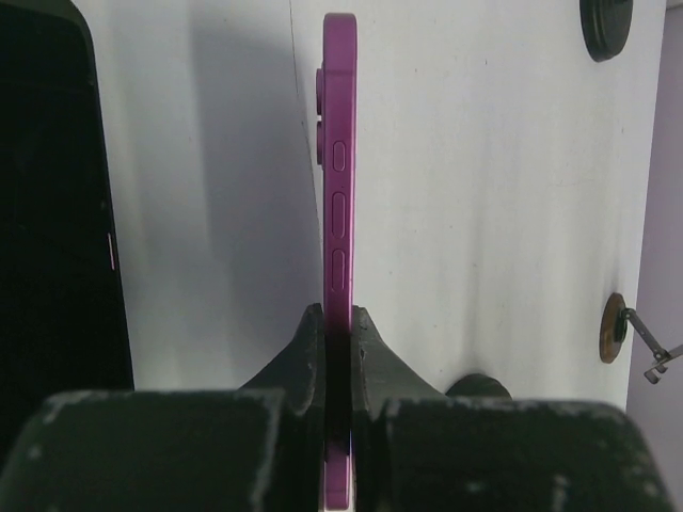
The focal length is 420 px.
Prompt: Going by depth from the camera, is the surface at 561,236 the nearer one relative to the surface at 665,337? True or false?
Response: true

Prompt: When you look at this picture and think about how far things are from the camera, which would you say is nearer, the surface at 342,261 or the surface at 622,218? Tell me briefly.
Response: The surface at 342,261 is the nearer one.

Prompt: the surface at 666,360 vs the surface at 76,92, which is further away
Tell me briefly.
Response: The surface at 666,360.

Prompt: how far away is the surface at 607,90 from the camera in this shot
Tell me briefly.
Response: It's 45.6 cm away.

